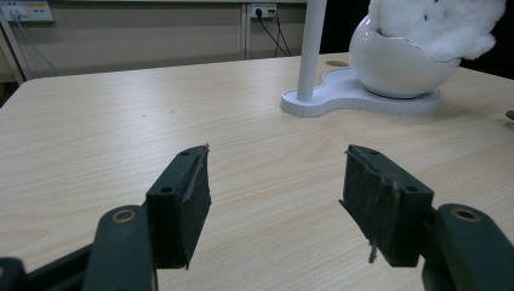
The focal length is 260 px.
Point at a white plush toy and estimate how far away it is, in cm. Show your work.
Position in the image: (449, 26)
Edge pixels: (377, 30), (490, 30)
Apparent size = 490 − 377 = 113 px
Real size ≈ 13.3 cm
Distance from the camera = focal length × real size / apparent size = 260 × 13.3 / 113 = 30.6 cm
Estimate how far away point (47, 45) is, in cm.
125.7
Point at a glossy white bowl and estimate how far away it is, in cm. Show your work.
Position in the image: (397, 72)
Edge pixels: (350, 45), (437, 85)
Apparent size = √((437 − 350)² + (85 − 45)²) = 96 px
Real size ≈ 11.8 cm
Distance from the camera = focal length × real size / apparent size = 260 × 11.8 / 96 = 32.0 cm
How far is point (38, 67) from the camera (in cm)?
128.4
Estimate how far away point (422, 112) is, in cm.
34.3
